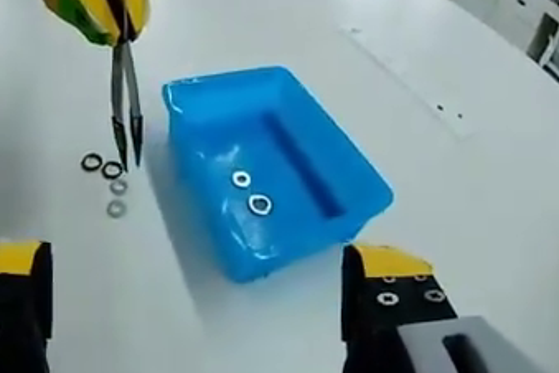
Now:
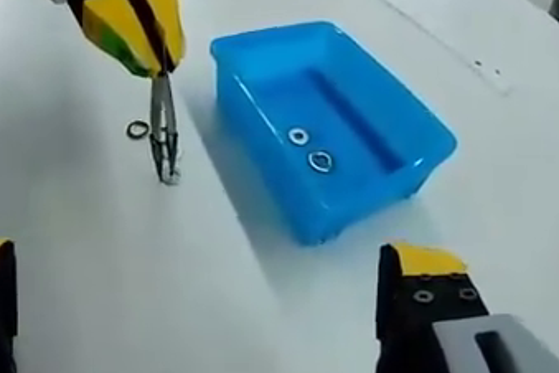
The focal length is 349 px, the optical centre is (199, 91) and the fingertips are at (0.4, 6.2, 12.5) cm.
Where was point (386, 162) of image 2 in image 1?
[326, 208]
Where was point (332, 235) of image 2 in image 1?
[262, 276]
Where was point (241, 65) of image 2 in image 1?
[194, 108]
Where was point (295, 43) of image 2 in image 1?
[250, 88]
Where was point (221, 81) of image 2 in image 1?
[174, 123]
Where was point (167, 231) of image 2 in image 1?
[109, 261]
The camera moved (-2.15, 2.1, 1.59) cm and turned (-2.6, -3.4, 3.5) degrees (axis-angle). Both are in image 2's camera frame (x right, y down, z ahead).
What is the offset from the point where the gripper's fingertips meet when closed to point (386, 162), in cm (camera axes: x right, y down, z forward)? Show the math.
In image 1: (326, 208)
Lens distortion: too large to triangulate
Depth by eye ≈ 23.8 cm
Right of the camera ≈ 14.4 cm
Down from the camera ≈ 5.5 cm
From the fingertips = (right, down, depth) - fingertips = (14.4, 5.5, 23.8) - (0.4, 6.2, 12.5) = (14.0, -0.7, 11.3) cm
Between the fingers? no
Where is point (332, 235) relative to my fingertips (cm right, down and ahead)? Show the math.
In image 1: (262, 276)
Lens distortion: too large to triangulate
Depth by eye ≈ 19.0 cm
Right of the camera ≈ 8.1 cm
Down from the camera ≈ 8.8 cm
From the fingertips = (right, down, depth) - fingertips = (8.1, 8.8, 19.0) - (0.4, 6.2, 12.5) = (7.7, 2.6, 6.5) cm
Between the fingers? no
